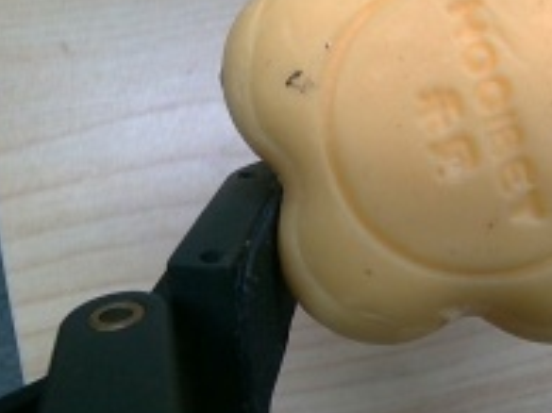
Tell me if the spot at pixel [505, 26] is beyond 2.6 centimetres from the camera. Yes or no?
yes

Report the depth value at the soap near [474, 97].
6.3 centimetres

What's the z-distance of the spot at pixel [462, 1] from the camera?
6.3 centimetres

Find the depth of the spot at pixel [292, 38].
6.8 centimetres

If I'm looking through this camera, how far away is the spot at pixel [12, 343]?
88.6 centimetres

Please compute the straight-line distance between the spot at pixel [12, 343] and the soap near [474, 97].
91.8 centimetres

